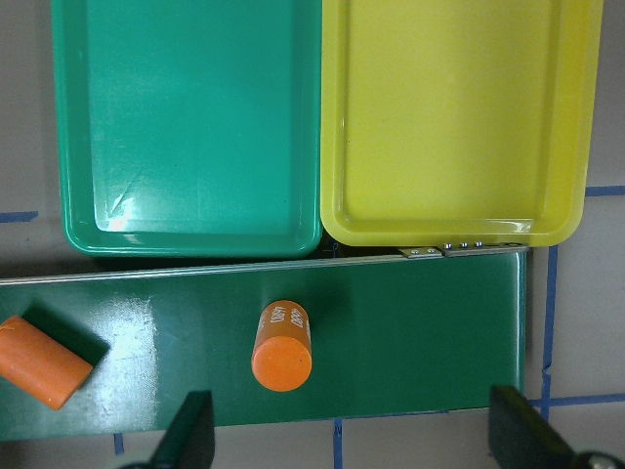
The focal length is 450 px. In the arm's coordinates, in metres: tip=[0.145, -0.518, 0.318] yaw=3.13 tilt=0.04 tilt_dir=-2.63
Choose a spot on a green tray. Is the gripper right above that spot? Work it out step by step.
Green tray: at (187, 100)
Spot straight below the gripper: (318, 273)
Offset right in the picture ≈ -0.123 m
Offset up in the picture ≈ 0.168 m
Picture right, in the arm's axes = (cos(yaw), sin(yaw)) = (cos(3.13), sin(3.13)) = (-1.000, 0.012)
Picture up, in the arm's axes = (-sin(yaw), cos(yaw)) = (-0.012, -1.000)
Move = offset right × picture right + offset up × picture up = -0.123 × (-1.000, 0.012) + 0.168 × (-0.012, -1.000) = (0.121, -0.169) m
Goal = tip + move = (0.145, -0.518) + (0.121, -0.169) = (0.266, -0.687) m
Distance to move = √(0.121² + (-0.169)²) = 0.208 m
Lined up (within 0.02 m)? 0.208 ≥ 0.02, so no
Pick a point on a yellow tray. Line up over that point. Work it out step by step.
Yellow tray: at (456, 105)
Spot straight below the gripper: (318, 273)
Offset right in the picture ≈ 0.146 m
Offset up in the picture ≈ 0.159 m
Picture right, in the arm's axes = (cos(yaw), sin(yaw)) = (cos(3.13), sin(3.13)) = (-1.000, 0.012)
Picture up, in the arm's axes = (-sin(yaw), cos(yaw)) = (-0.012, -1.000)
Move = offset right × picture right + offset up × picture up = 0.146 × (-1.000, 0.012) + 0.159 × (-0.012, -1.000) = (-0.148, -0.157) m
Goal = tip + move = (0.145, -0.518) + (-0.148, -0.157) = (-0.003, -0.675) m
Distance to move = √((-0.148)² + (-0.157)²) = 0.216 m
Lined up to begin with (within 0.02 m)? 0.216 ≥ 0.02, so no
